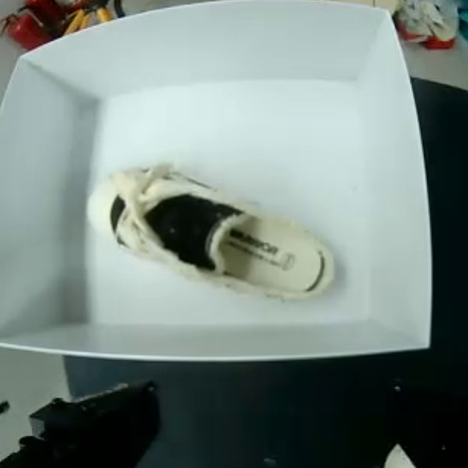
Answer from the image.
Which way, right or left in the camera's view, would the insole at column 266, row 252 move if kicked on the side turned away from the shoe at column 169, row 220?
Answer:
Left.
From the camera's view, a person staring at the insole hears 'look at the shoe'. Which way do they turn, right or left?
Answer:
Left.
